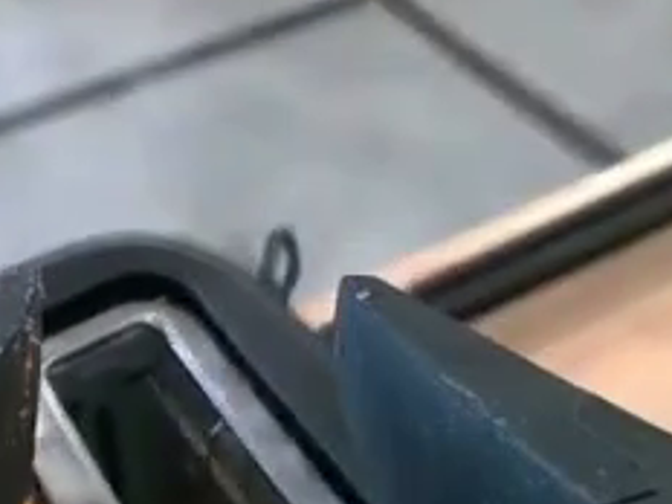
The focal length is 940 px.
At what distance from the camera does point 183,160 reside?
71.56 inches

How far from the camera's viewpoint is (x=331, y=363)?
0.23m

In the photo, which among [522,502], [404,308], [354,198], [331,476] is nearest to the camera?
[522,502]

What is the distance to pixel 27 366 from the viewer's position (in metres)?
0.09

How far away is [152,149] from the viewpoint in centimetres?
184.4

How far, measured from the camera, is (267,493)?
219 mm

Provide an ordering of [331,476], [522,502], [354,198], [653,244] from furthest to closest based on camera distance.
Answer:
[354,198] → [653,244] → [331,476] → [522,502]

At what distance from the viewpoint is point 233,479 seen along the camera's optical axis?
0.769 feet

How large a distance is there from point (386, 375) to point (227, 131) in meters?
1.82

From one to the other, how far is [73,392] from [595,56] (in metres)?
2.01

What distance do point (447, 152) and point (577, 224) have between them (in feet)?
4.59

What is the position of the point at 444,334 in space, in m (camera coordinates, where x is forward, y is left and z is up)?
(0.093, -0.009, -0.007)

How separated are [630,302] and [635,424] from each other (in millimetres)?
401

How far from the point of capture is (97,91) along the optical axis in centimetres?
197.0

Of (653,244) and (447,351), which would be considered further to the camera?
(653,244)

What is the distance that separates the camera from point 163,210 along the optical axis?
1.72 meters

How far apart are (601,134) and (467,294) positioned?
61.17 inches

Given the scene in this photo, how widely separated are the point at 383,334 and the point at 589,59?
2.11 metres

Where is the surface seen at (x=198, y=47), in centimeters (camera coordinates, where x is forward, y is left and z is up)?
(209.2, 31.0, 46.2)

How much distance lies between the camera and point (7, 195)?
68.22 inches

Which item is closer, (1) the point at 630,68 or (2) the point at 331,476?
(2) the point at 331,476

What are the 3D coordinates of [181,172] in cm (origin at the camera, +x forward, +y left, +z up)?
(179.7, 30.0, 15.3)

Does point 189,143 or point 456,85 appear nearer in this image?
point 189,143
